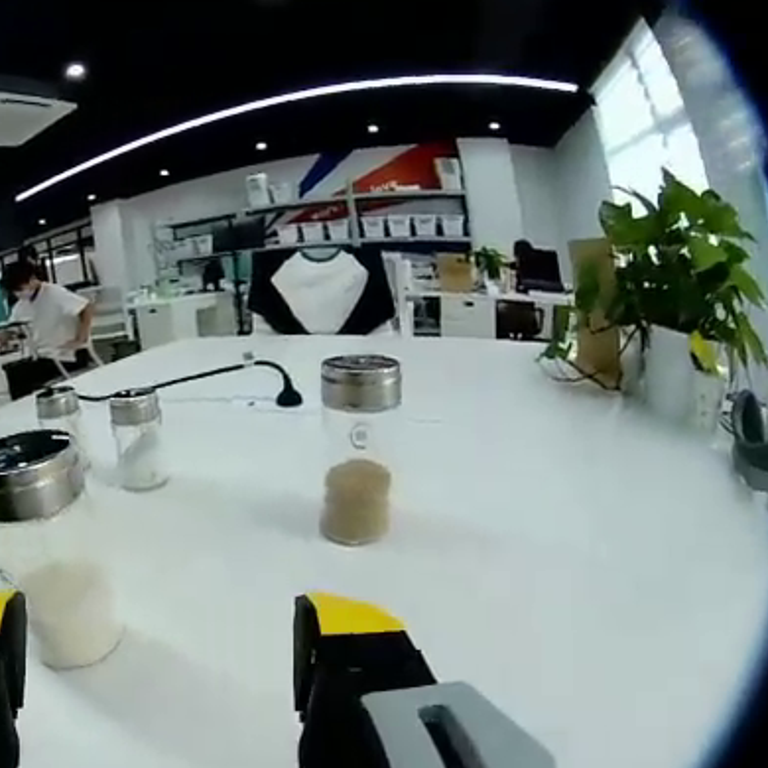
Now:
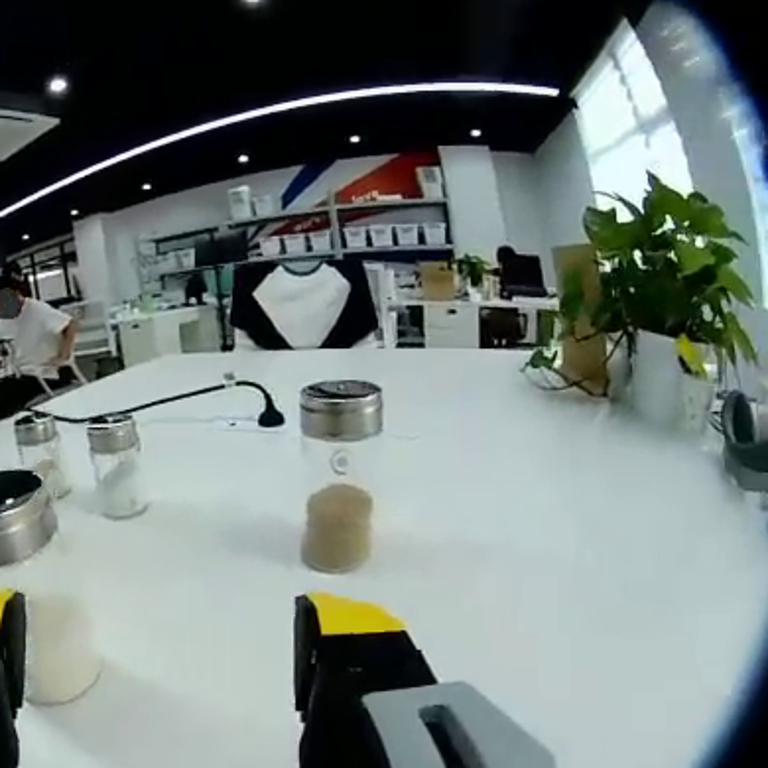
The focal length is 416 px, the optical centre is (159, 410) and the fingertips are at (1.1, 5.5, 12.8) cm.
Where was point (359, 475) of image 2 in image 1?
[378, 450]
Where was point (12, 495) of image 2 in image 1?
[40, 454]
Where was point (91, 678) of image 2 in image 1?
[111, 644]
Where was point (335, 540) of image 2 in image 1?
[354, 515]
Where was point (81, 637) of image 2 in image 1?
[102, 605]
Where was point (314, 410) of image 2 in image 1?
[335, 381]
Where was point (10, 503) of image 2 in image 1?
[38, 460]
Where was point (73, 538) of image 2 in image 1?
[97, 504]
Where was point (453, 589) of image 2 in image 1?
[468, 567]
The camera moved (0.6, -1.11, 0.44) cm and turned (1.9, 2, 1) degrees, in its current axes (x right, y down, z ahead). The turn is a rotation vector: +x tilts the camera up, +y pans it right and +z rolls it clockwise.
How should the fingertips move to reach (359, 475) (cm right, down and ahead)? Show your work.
Same point in image 1: (378, 450)
Lens distortion: too large to triangulate
Depth by eye: about 23.2 cm
Right of the camera: about 12.2 cm
Down from the camera: about 4.0 cm
Offset = (right, down, depth) - fingertips = (12.2, 4.0, 23.2) - (1.1, 5.5, 12.8) = (11.1, -1.5, 10.4) cm
Between the fingers? no
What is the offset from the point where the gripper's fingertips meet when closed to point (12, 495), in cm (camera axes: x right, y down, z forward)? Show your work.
Same point in image 1: (40, 454)
Lens distortion: too large to triangulate
Depth by eye: about 16.4 cm
Right of the camera: about -6.2 cm
Down from the camera: about 3.6 cm
Offset = (right, down, depth) - fingertips = (-6.2, 3.6, 16.4) - (1.1, 5.5, 12.8) = (-7.3, -1.9, 3.6) cm
Between the fingers? no
